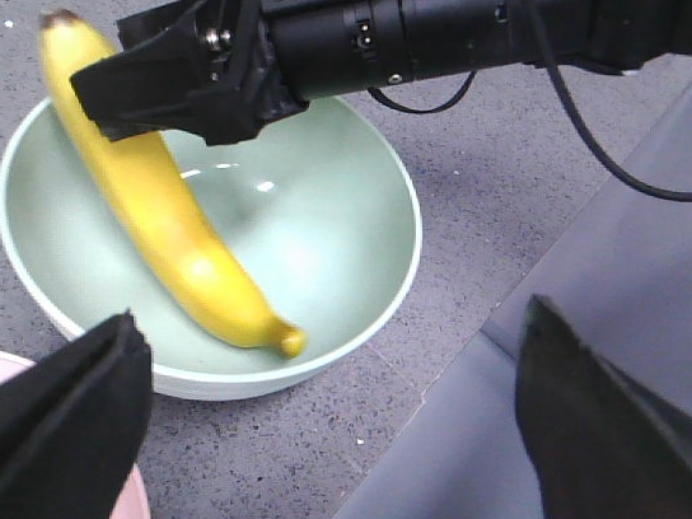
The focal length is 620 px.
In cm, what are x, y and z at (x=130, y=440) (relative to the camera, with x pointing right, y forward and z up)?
(-3.4, 10.2, -2.9)

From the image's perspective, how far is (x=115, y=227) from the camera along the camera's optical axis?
0.356 m

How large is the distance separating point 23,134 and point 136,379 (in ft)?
0.734

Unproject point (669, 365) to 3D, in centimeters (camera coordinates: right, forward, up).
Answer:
(52.9, 103.3, -17.2)

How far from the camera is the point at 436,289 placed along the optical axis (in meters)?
0.422

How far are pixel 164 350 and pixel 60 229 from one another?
0.263 feet

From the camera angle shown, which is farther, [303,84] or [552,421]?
[303,84]

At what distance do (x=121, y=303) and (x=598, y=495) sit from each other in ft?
0.954

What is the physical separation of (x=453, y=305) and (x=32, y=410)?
35.9 centimetres

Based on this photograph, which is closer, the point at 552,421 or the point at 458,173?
the point at 552,421

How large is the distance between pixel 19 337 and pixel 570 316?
94.3 cm

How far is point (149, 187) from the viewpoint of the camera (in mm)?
303

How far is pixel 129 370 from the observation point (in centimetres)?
9.9

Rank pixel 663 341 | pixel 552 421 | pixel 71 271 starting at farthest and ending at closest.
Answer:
pixel 663 341
pixel 71 271
pixel 552 421

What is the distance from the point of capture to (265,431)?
0.338 meters

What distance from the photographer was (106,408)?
0.092 metres

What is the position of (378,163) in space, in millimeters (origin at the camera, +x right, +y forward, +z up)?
(18, 347, 54)

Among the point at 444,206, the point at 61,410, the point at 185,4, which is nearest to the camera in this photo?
the point at 61,410

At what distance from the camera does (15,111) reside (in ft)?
1.358

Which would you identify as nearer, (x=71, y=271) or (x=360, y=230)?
(x=71, y=271)

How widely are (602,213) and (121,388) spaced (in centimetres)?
92.3

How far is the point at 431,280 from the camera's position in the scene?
1.395ft

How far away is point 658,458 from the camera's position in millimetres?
75
